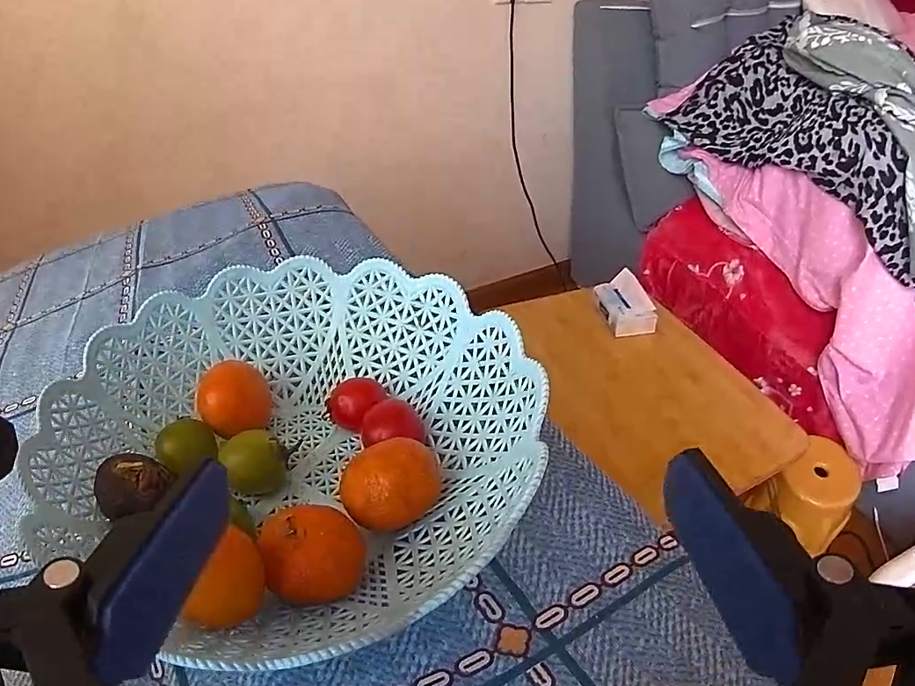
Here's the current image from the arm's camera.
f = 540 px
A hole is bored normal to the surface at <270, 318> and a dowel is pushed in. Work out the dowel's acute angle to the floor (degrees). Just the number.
37
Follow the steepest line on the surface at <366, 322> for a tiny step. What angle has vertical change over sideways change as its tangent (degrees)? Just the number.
50
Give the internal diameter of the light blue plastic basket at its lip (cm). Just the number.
20.7
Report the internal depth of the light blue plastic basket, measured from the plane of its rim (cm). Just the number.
5.3
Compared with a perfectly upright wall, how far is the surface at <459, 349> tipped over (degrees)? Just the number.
38
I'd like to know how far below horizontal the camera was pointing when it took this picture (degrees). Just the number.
38
